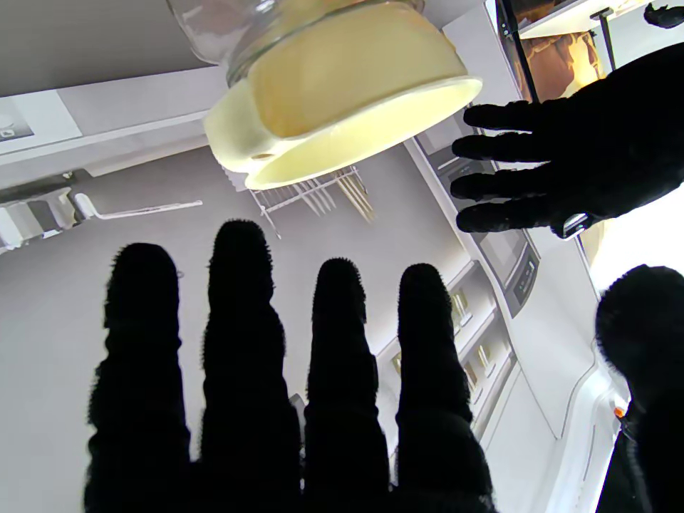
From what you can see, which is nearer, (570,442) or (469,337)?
(469,337)

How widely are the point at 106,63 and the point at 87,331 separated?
0.285 meters

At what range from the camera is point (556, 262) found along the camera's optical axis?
115.7 centimetres

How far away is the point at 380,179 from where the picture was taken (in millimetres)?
714

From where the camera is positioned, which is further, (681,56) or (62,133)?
(62,133)

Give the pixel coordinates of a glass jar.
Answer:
[219, 27]

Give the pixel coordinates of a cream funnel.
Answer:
(339,107)

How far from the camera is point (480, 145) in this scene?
31.7 cm

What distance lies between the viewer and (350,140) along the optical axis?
0.753ft

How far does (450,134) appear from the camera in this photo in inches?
38.94

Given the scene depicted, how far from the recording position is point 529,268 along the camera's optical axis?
3.431ft

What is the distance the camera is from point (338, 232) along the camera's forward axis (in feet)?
1.971

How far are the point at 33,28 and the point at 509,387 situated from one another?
934 millimetres

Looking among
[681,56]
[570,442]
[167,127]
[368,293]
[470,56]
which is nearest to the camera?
[681,56]

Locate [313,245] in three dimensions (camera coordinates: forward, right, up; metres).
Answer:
(0.556, -0.042, 0.016)

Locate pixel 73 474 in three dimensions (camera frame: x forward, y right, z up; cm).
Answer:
(33.4, -24.4, -19.7)

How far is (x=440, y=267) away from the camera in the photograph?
2.532ft

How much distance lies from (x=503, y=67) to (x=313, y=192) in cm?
88.2

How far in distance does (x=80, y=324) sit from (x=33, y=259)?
0.077m
